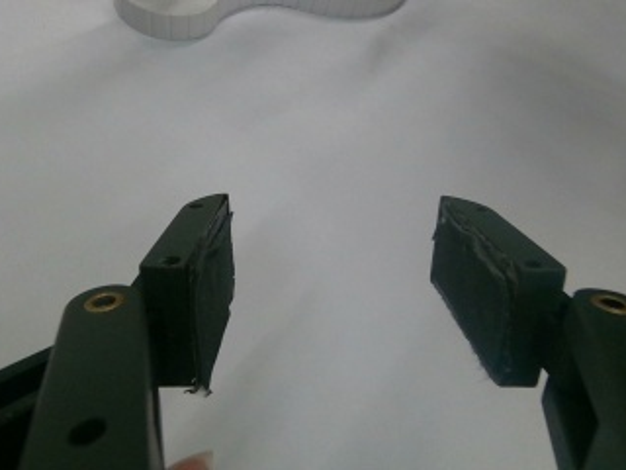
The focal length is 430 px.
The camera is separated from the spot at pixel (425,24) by 31.9 cm.
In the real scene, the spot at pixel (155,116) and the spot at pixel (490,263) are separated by 18.0 cm, point to point.
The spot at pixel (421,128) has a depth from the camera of 25.8 cm.
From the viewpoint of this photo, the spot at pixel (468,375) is 18.3 cm away.
